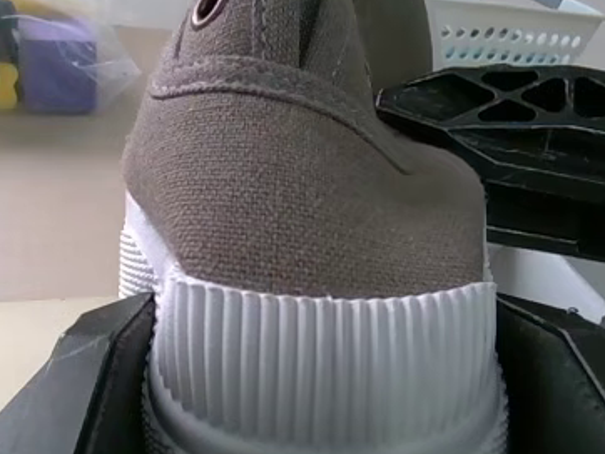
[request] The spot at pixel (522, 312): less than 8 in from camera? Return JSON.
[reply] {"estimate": true}
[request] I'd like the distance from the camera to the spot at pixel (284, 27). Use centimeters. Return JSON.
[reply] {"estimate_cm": 8.7}
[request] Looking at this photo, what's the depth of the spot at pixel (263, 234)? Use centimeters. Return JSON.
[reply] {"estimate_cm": 7.5}
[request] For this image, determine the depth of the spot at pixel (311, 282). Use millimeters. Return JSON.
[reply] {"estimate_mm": 73}
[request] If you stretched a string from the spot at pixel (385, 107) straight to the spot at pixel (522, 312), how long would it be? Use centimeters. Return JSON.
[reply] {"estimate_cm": 4.8}
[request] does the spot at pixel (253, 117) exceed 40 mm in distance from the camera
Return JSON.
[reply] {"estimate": true}
